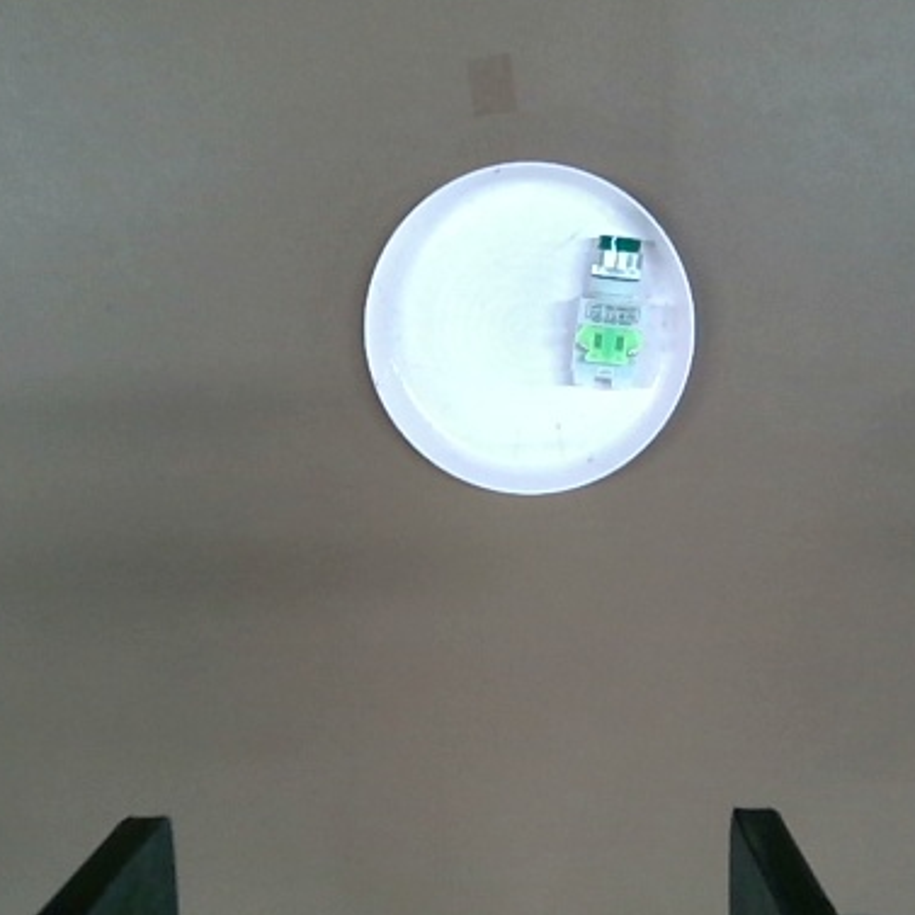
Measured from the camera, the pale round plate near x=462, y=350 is 0.54 m away.
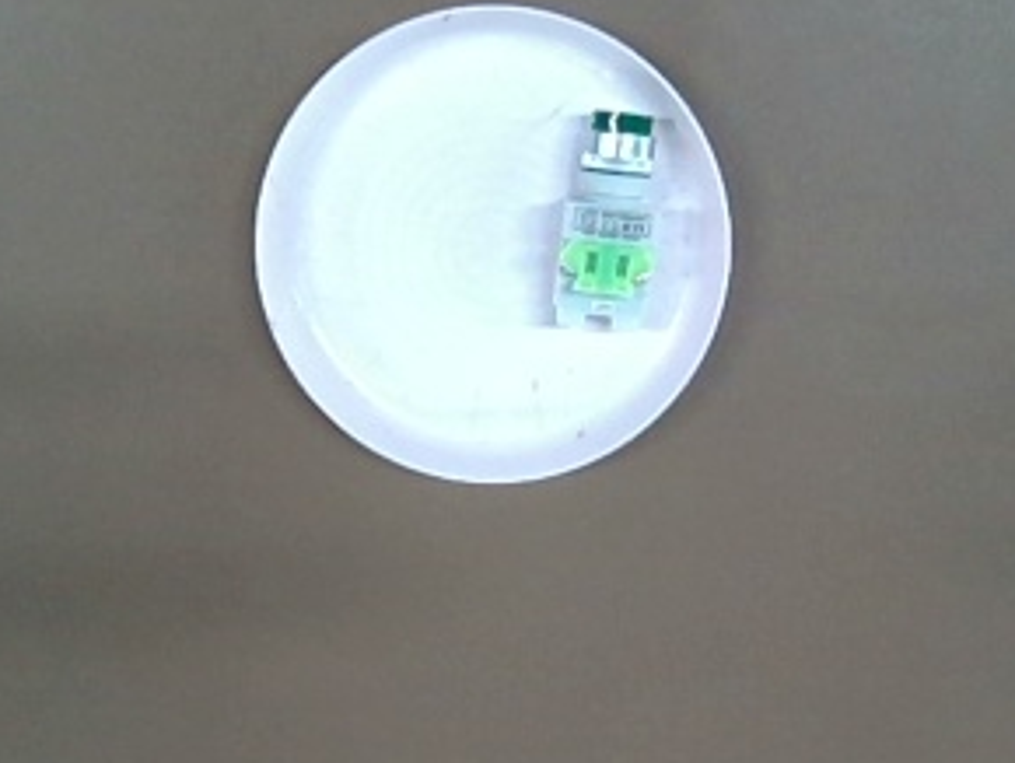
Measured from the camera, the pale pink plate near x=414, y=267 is 0.54 m away.
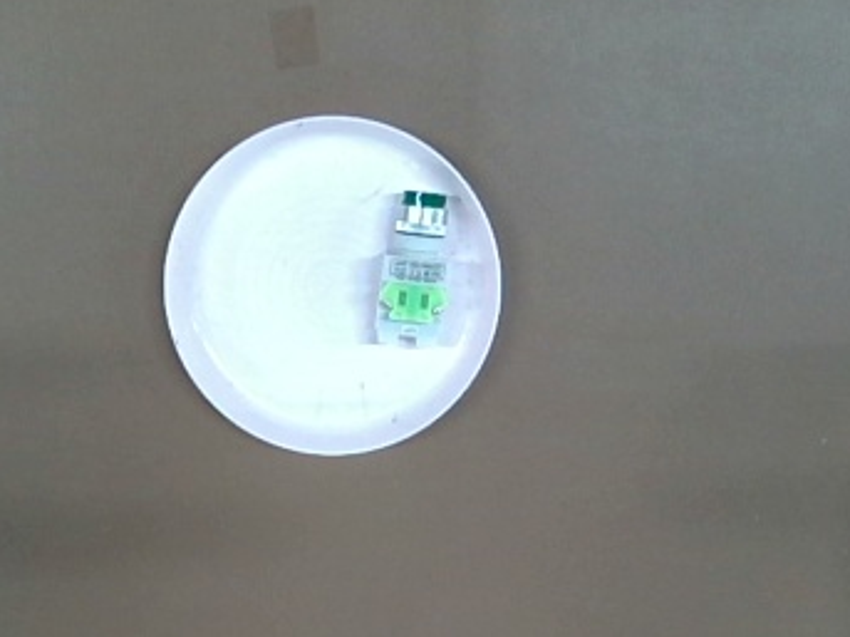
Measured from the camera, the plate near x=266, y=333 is 0.55 m away.
